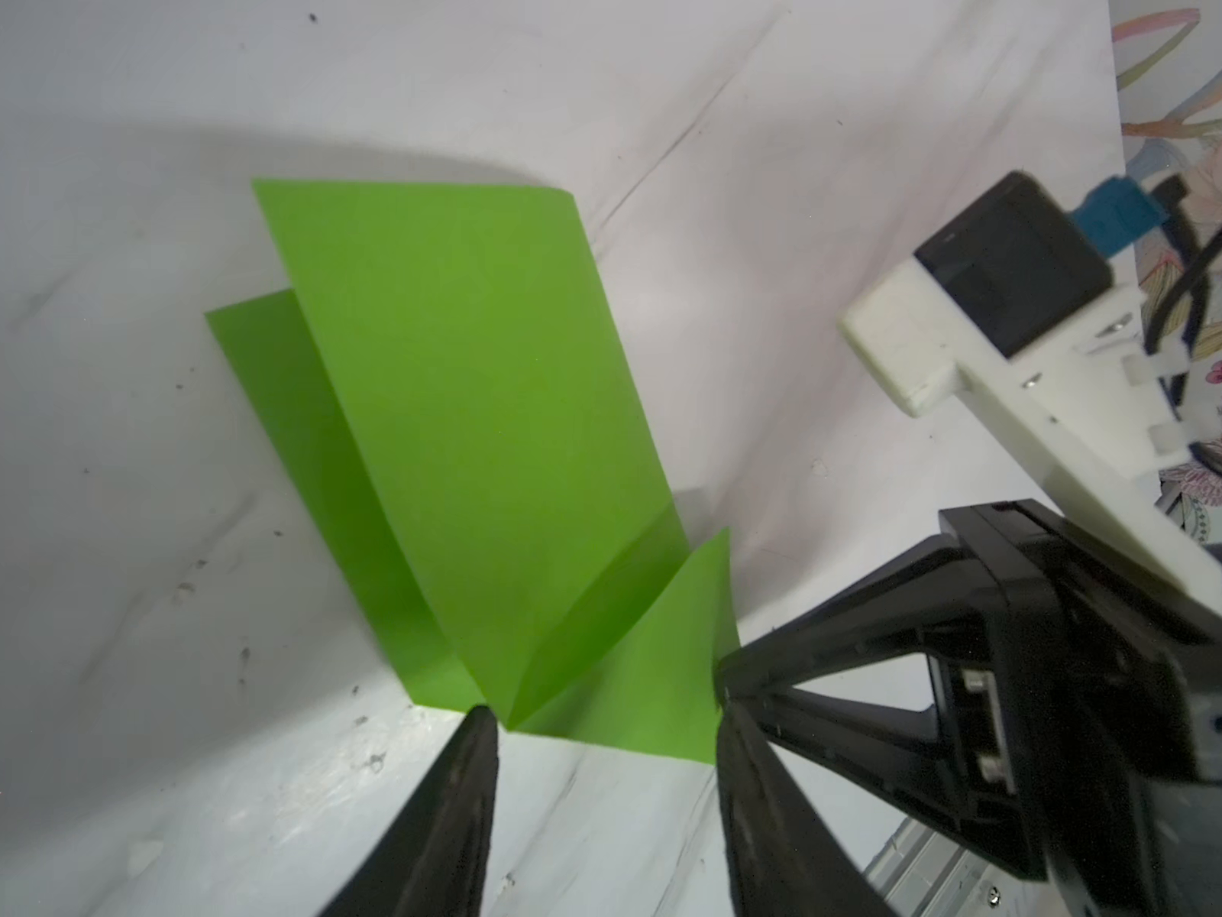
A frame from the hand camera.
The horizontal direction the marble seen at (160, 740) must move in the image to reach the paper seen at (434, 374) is right.
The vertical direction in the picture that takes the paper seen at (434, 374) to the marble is down.
